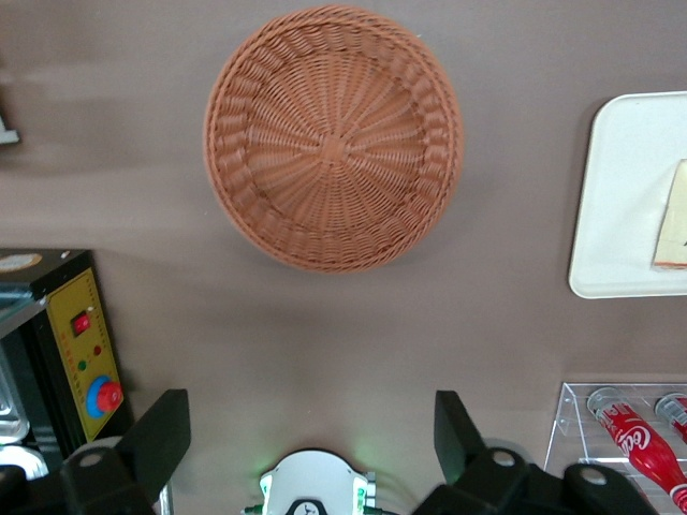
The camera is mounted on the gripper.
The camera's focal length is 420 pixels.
- Give me the width of the basket weave, please. I need it in cm. Digits only.
= 28.7
- Estimate how far from the lens the basket weave is. I need it in cm. Digits only.
= 49.9
